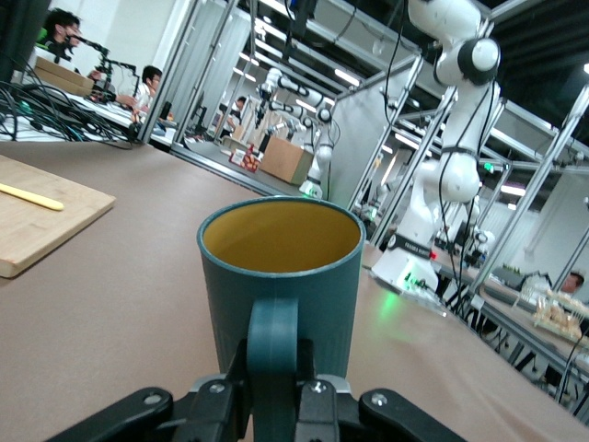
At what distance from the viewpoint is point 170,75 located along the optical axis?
1.493 metres

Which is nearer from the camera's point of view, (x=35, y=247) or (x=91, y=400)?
(x=91, y=400)

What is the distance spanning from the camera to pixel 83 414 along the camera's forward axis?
23.2 centimetres

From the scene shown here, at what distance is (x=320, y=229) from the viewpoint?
20.0 centimetres

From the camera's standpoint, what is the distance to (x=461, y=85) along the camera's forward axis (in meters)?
0.965

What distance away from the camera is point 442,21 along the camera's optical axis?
93.7 centimetres

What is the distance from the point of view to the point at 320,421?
3.68 inches

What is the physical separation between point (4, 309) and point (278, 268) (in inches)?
9.69

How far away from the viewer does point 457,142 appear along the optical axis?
95.4 cm

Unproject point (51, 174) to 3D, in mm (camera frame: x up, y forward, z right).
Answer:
(86, 601, -419)

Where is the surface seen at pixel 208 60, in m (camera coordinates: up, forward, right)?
(0.982, 2.117, -0.531)

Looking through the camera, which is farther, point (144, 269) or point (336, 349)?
point (144, 269)

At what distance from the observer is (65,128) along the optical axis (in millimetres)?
1041

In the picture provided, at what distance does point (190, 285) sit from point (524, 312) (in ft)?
6.066

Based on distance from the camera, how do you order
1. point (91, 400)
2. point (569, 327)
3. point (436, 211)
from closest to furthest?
point (91, 400)
point (436, 211)
point (569, 327)

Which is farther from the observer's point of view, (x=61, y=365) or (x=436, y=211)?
(x=436, y=211)

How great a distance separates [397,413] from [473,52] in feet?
3.337

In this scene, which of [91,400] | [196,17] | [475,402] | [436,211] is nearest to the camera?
[91,400]

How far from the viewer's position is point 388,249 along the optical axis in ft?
3.448

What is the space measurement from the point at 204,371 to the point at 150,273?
7.31 inches

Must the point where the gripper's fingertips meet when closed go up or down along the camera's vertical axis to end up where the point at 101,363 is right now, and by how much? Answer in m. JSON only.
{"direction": "down", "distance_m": 0.048}

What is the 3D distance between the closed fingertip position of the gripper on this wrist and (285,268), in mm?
60

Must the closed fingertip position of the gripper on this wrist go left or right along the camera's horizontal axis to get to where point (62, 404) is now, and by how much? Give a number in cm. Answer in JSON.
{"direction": "left", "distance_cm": 14.5}

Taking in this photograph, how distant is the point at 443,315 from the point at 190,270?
0.742m

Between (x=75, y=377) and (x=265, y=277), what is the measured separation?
21.5cm

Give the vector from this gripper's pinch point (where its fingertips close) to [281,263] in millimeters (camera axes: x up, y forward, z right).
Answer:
(39, 47, 1)

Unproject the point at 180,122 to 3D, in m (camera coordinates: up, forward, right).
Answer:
(0.617, 2.132, -0.699)
